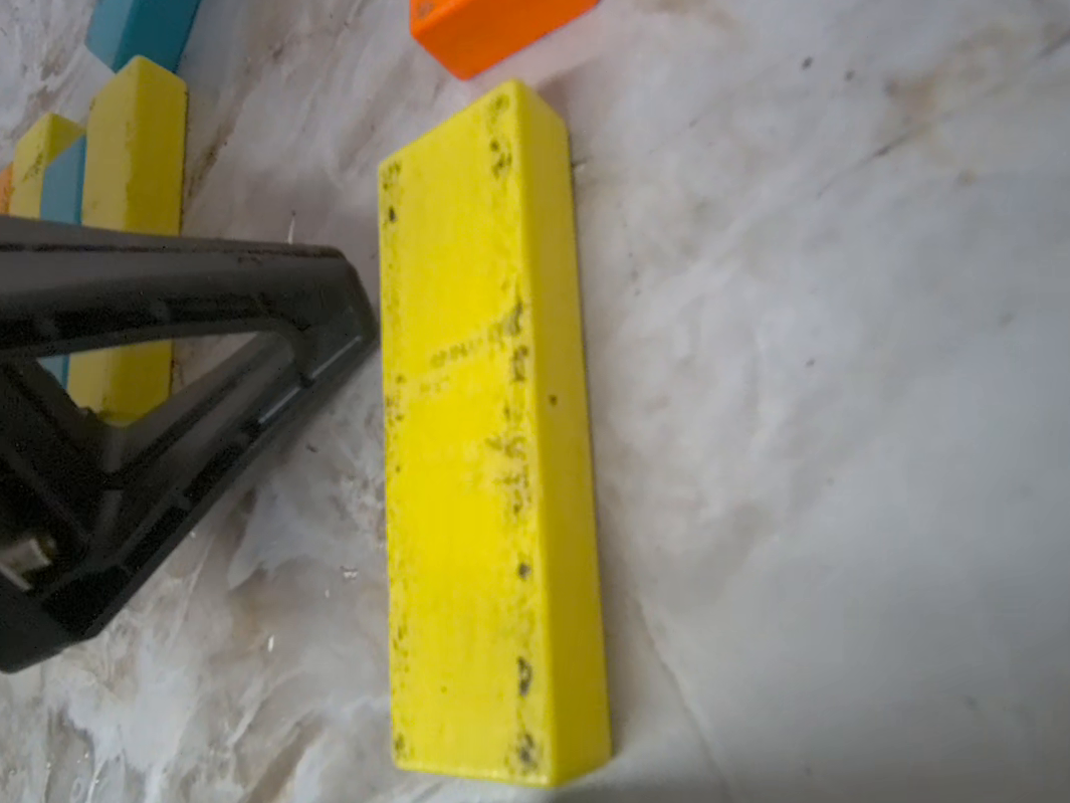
**Question:** Please tell me how long the yellow block at (497,675) is.
**Answer:** My estimate is 0.086 m.

**Question:** Give me the width of the yellow block at (497,675), please.
**Answer:** I'd say 0.031 m.

**Question:** Along the viewing direction, how far away is the yellow block at (497,675)?
**Answer:** The yellow block at (497,675) sits about 0.086 m away.

**Question:** Depth to the yellow plank at (48,135), please.
**Answer:** Roughly 0.211 m.

